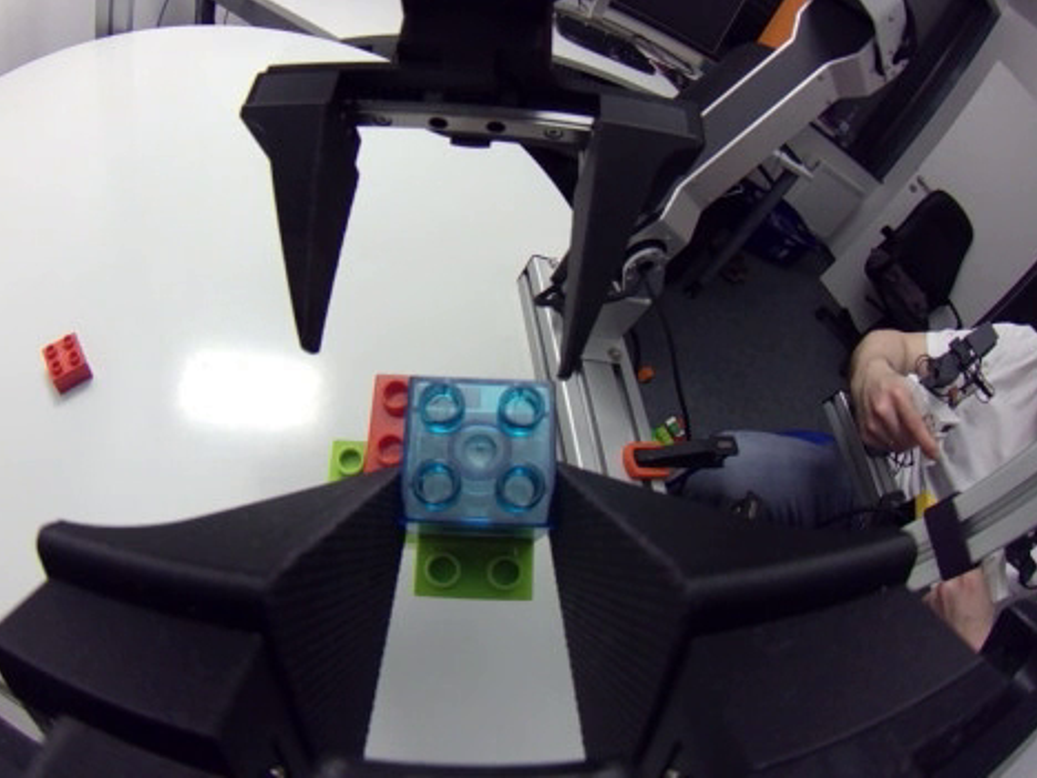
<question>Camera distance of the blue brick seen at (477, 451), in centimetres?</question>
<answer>9.8 centimetres</answer>
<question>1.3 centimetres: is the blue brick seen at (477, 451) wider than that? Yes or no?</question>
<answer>yes</answer>
